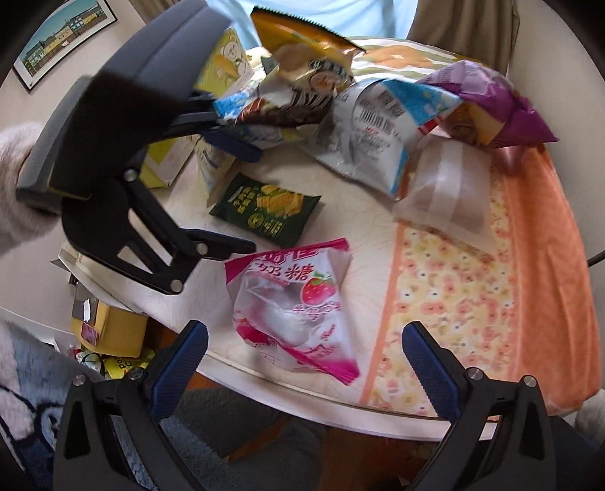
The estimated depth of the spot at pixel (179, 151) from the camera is 24 centimeters.
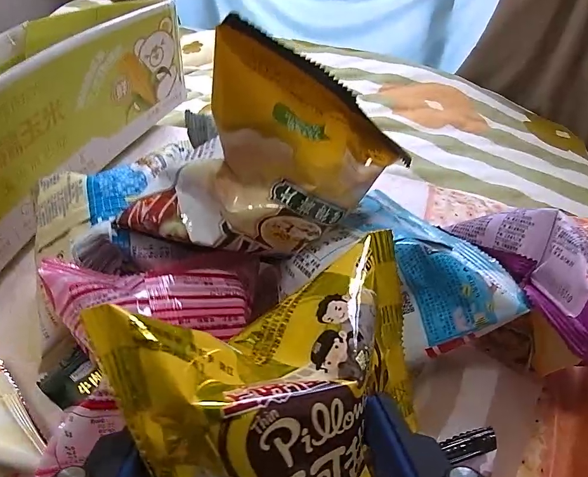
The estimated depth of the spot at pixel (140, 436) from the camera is 8 centimeters.
